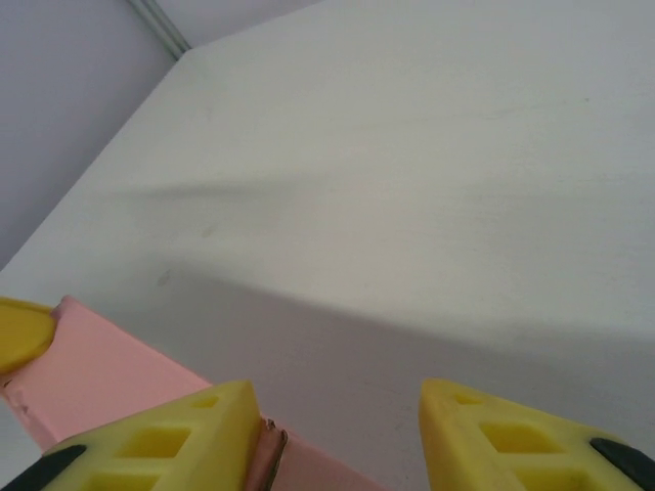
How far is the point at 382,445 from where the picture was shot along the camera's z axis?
6.79 inches

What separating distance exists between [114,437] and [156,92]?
0.72 m

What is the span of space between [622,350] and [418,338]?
3.21 inches

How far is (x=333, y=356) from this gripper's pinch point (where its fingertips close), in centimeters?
11.9

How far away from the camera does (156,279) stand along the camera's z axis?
1.097 ft

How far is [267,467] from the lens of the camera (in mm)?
85

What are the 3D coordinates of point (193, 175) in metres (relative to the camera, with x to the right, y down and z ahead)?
(-0.142, -0.073, 0.417)

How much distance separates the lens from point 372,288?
8.80 inches

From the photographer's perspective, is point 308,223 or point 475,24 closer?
point 308,223

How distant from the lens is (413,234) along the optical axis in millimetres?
232

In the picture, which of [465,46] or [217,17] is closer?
[465,46]

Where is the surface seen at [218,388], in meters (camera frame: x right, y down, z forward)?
(-0.025, 0.032, 0.088)

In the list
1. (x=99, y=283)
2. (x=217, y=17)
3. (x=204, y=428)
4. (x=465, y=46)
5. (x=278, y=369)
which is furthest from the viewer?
(x=217, y=17)

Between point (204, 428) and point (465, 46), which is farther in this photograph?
point (465, 46)

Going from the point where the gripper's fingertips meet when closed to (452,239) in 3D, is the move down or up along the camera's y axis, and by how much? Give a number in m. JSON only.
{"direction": "up", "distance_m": 0.038}

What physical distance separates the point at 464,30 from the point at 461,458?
1.175 ft

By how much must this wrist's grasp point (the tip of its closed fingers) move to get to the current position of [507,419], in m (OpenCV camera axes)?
(0.031, -0.004, -0.022)

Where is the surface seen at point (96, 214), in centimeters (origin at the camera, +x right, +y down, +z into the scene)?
(-28.4, -3.8, 48.4)

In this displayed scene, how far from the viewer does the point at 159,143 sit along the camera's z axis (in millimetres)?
524

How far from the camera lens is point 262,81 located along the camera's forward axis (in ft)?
1.57

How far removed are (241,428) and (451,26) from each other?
37.3cm

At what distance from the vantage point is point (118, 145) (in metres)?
0.61

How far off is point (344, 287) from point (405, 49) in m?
0.25

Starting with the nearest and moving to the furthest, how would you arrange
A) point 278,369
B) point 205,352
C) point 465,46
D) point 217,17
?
point 278,369 < point 205,352 < point 465,46 < point 217,17

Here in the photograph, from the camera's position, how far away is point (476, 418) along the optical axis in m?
0.07

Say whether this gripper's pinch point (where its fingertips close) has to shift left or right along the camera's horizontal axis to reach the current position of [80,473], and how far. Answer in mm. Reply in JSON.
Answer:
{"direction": "left", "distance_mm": 38}

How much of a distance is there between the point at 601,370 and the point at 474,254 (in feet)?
0.25
